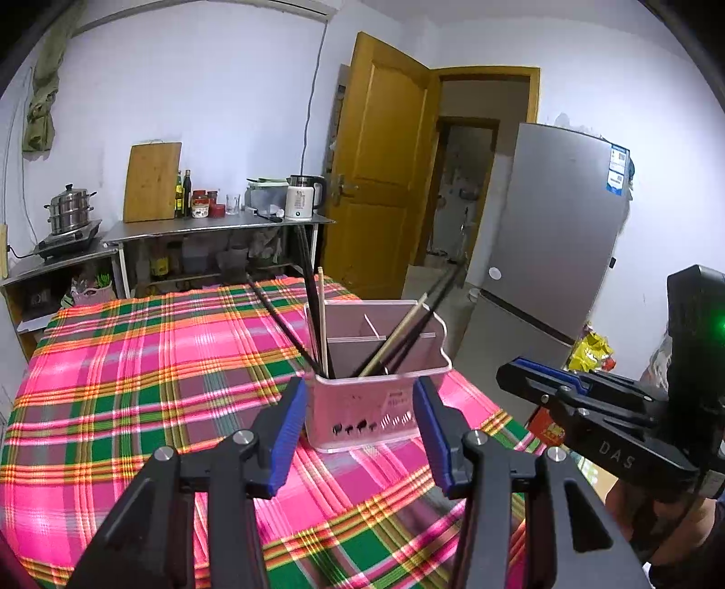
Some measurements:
The distance between the lens and the spot at (329, 97) is 147.4cm.
The camera is separated from the spot at (533, 216) by 86.8cm.
The range from the camera to the spot at (338, 511) is 21.9cm.
Of the spot at (319, 110) and the spot at (166, 127), the shallower in depth is the spot at (166, 127).
From the look of it, the spot at (533, 283) is 92.5cm from the camera.
